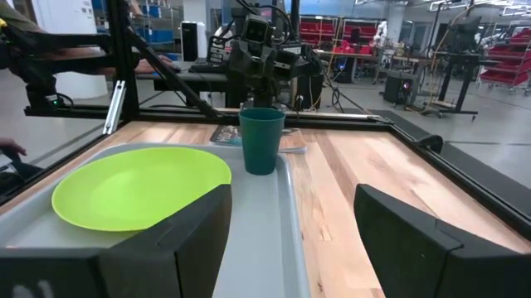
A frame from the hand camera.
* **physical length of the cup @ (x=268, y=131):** 12.2 cm
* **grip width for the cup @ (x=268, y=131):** 6.5 cm
